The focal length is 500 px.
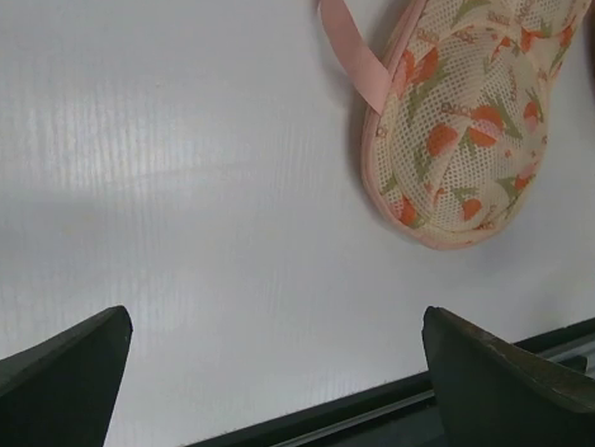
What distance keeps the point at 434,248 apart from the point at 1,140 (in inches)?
11.47

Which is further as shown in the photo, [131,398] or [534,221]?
[534,221]

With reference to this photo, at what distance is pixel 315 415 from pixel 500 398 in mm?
289

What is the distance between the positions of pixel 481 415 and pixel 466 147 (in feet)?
0.852

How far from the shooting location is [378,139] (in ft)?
1.069

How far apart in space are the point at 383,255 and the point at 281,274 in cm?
9.4

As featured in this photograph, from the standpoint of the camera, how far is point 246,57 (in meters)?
0.279

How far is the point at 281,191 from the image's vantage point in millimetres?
308

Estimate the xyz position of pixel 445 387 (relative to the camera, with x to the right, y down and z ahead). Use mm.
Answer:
(39, 43, 128)

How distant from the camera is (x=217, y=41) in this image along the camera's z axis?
0.267 meters

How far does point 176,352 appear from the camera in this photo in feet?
0.926

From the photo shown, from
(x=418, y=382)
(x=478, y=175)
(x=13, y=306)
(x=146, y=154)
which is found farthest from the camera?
(x=418, y=382)

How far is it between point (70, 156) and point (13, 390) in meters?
0.170

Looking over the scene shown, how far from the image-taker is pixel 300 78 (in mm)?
302

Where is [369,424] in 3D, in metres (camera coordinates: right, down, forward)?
(0.060, 0.166, 0.403)

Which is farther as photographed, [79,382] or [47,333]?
[47,333]

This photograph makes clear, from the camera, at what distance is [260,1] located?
0.279 meters

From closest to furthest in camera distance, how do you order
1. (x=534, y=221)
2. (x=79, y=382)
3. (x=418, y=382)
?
(x=79, y=382) < (x=418, y=382) < (x=534, y=221)

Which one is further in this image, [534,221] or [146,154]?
[534,221]

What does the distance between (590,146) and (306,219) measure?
1.275ft

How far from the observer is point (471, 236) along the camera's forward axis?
0.384 meters

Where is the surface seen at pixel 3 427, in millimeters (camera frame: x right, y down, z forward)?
(-49, 34, 79)

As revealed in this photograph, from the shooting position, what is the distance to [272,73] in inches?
11.44
